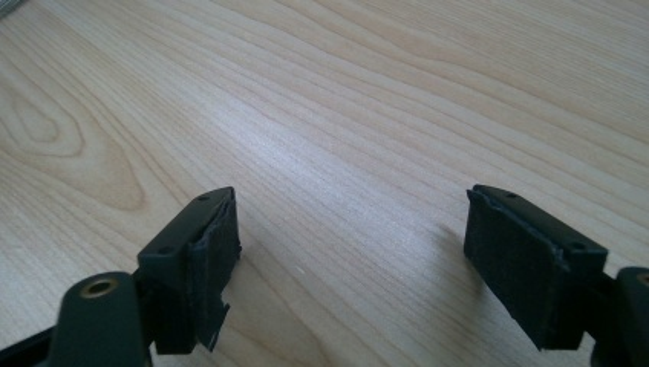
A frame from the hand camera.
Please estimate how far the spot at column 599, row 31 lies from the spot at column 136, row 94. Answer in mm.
Best guess: 217 millimetres.
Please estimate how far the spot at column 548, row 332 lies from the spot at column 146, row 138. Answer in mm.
Best guess: 138 millimetres.
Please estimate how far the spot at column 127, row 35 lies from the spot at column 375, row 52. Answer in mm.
Best guess: 119 millimetres.
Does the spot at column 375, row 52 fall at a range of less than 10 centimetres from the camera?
no
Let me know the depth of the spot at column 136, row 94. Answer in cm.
About 14.1 centimetres from the camera.
